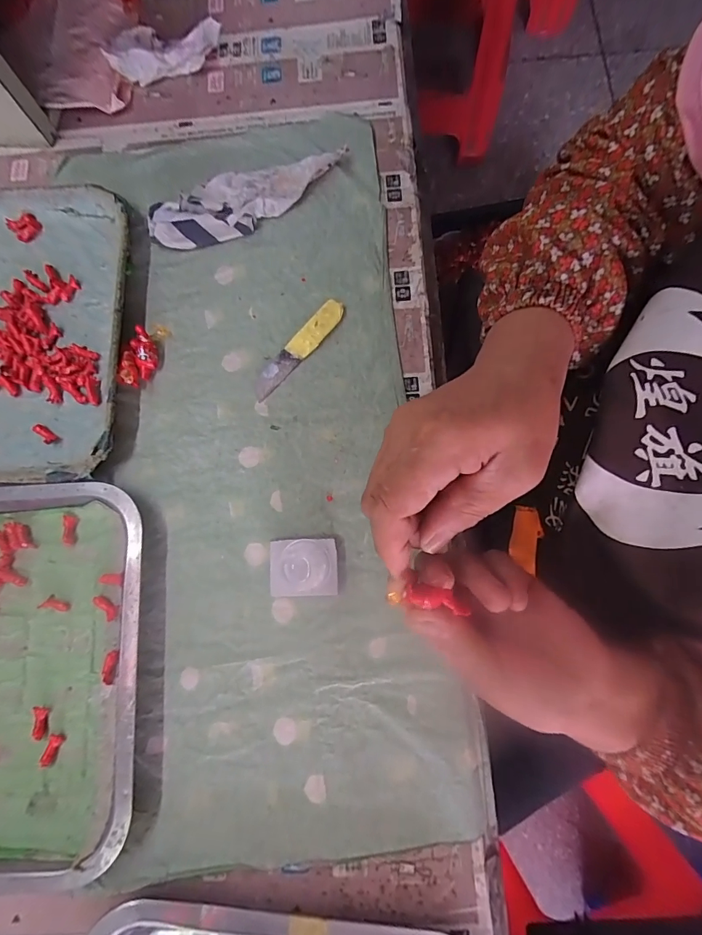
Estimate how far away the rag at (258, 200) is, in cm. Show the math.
Edges: (148, 209), (348, 152)
Actual size parallel to the image plane ≈ 18.1 cm
Size in pixels = √((348 − 148)² + (209 − 152)²) = 208 px
Focal length ≈ 410 px
Depth = focal length × actual size / size in pixels = 410 × 18.1 / 208 = 35.7 cm
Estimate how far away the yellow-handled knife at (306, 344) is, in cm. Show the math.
Edges: (342, 303), (256, 393)
Actual size parallel to the image plane ≈ 10.4 cm
Size in pixels = √((342 − 256)² + (393 − 303)²) = 124 px
Depth = focal length × actual size / size in pixels = 410 × 10.4 / 124 = 34.4 cm
